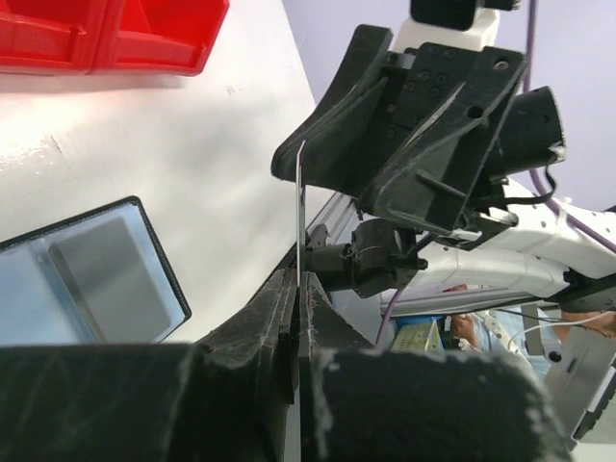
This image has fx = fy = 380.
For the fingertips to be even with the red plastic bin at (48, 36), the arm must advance 12 cm.
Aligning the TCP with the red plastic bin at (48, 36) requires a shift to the left.
